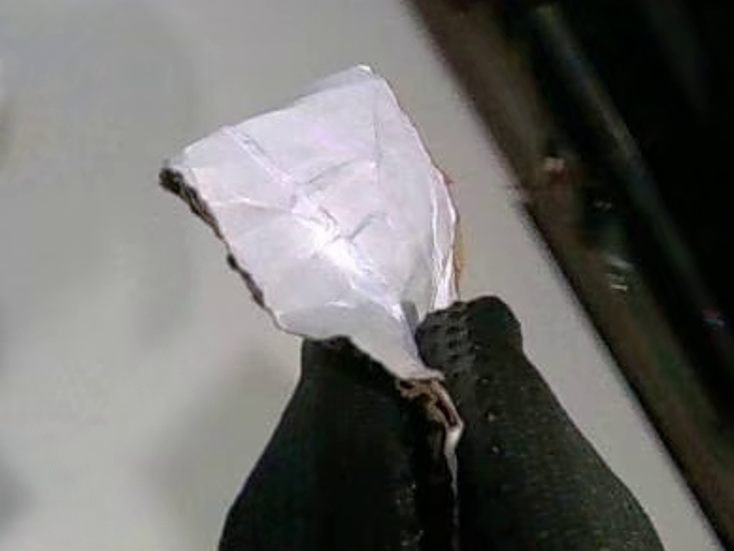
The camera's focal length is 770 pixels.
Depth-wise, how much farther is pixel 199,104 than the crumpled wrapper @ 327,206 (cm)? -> 19.4 cm.
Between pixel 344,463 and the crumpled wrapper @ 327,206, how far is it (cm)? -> 3.8 cm.
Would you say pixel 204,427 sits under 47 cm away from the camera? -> Yes.
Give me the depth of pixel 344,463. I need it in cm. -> 6.4 cm.
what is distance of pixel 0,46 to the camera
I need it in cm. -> 22.2 cm.
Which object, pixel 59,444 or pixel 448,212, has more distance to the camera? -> Pixel 59,444.
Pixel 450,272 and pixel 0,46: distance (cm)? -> 17.9 cm.
